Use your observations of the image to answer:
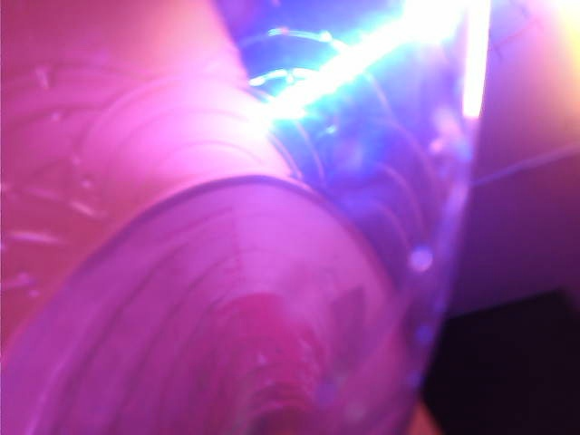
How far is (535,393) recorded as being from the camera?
133.5 centimetres
